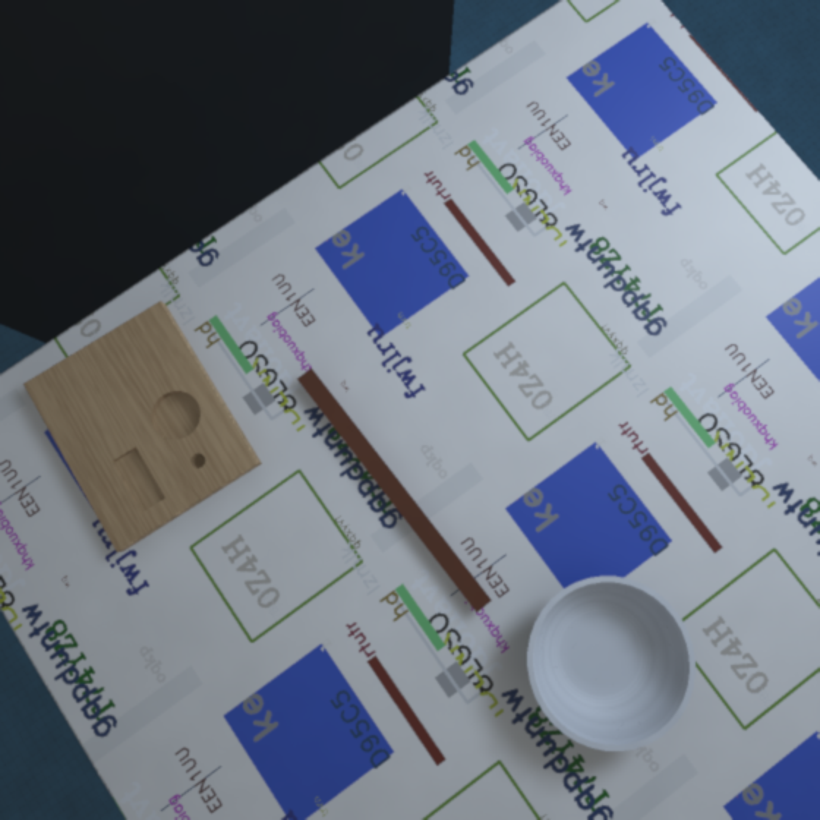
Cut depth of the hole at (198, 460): 0.6 cm
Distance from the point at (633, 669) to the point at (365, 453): 18.7 cm
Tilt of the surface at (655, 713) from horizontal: 58°
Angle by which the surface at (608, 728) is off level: 55°
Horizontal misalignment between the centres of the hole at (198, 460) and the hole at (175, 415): 3.0 cm
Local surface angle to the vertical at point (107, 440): 90°
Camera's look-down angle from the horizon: 82°
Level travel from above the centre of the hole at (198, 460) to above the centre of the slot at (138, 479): 3.5 cm
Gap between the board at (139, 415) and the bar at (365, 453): 4.3 cm
